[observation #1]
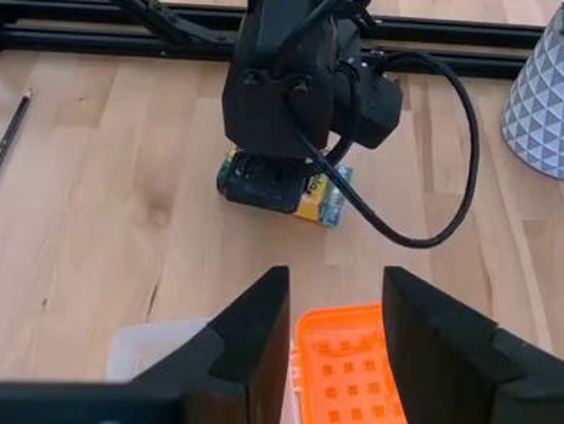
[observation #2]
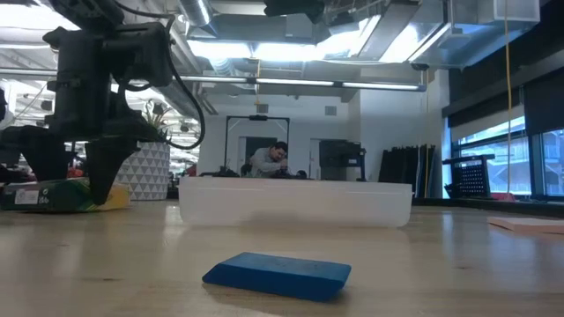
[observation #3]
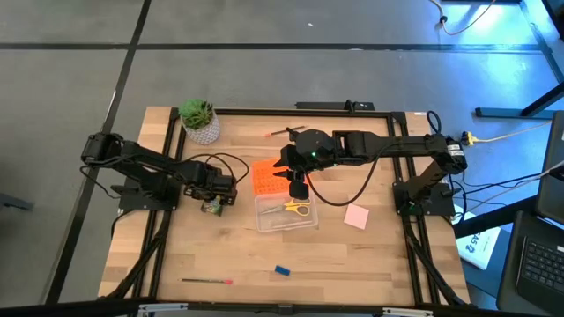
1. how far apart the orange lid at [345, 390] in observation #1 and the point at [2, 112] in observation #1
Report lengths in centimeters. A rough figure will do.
44
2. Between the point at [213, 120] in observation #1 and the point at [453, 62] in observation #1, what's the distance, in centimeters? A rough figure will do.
28
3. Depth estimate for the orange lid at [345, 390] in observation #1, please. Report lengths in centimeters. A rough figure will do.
35
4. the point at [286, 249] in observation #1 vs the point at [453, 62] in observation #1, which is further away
point at [453, 62] in observation #1
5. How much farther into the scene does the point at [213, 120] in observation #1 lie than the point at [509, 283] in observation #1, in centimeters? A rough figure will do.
9
